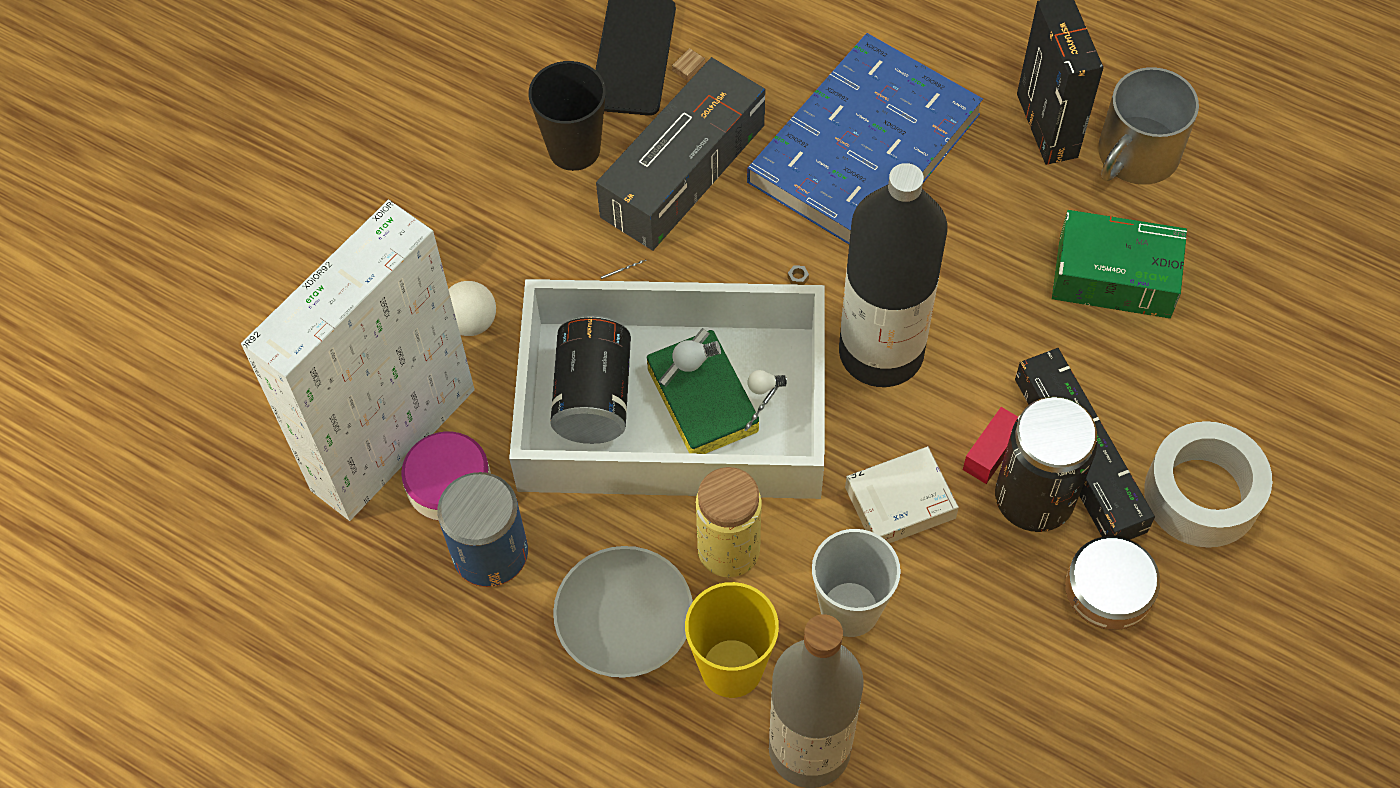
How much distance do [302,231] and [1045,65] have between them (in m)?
0.803

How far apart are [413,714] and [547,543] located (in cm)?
20.9

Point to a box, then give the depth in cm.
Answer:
(1120, 264), 190.7 cm

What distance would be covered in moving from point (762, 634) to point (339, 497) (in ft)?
1.397

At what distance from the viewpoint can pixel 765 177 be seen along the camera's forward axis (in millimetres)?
1991

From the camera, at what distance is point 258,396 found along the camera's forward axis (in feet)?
6.267

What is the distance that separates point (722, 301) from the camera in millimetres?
1889

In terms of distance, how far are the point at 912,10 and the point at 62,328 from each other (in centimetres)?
99.2

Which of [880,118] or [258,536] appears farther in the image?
[880,118]

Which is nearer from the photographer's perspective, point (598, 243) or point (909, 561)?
point (909, 561)

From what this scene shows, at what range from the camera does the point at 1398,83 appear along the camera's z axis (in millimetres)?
2070

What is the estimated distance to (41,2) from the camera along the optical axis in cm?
215.3

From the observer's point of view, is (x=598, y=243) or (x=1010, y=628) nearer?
(x=1010, y=628)

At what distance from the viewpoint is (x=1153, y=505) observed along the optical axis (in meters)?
1.819

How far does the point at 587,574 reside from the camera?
1795mm

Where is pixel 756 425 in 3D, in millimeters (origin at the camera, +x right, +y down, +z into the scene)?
(56, 31, 1861)

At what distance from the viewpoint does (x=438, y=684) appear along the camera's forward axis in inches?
69.45

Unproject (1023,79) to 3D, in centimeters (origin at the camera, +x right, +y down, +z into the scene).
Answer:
(35.1, -34.1, 203.5)
